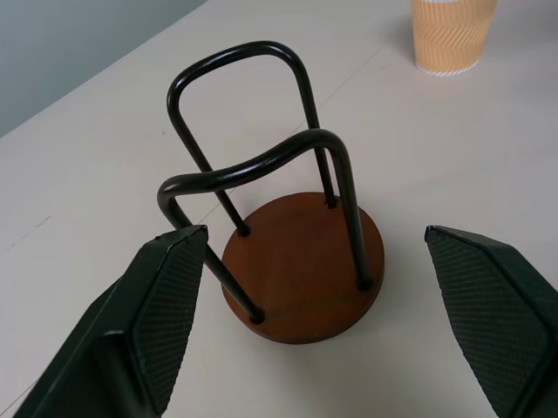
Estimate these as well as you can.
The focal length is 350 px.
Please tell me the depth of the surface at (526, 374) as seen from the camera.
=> Around 63 mm.
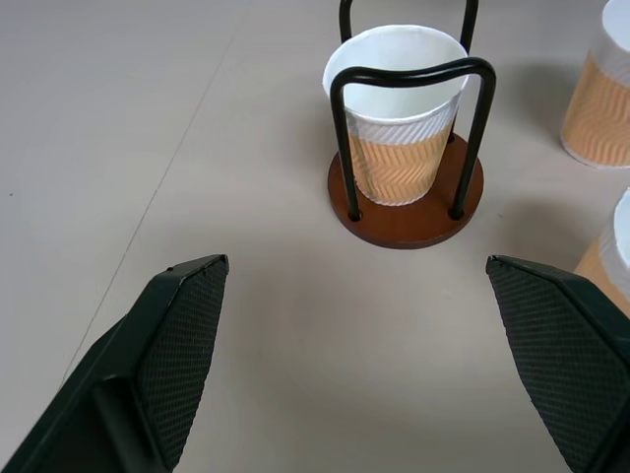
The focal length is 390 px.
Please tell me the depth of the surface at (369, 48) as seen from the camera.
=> Around 213 mm.
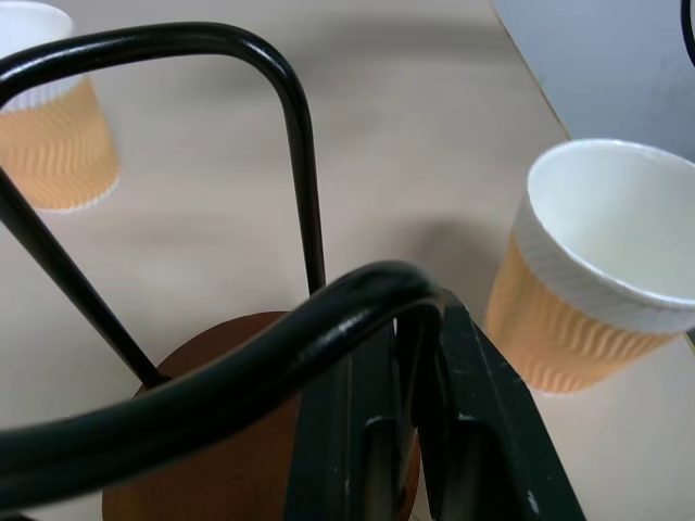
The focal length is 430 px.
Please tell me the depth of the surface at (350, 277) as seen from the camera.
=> Around 61 mm.
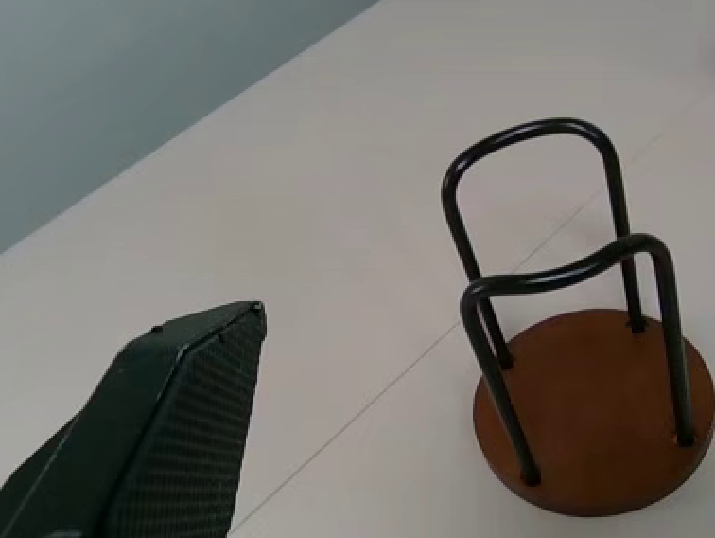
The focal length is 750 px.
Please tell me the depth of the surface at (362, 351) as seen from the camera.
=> Around 407 mm.
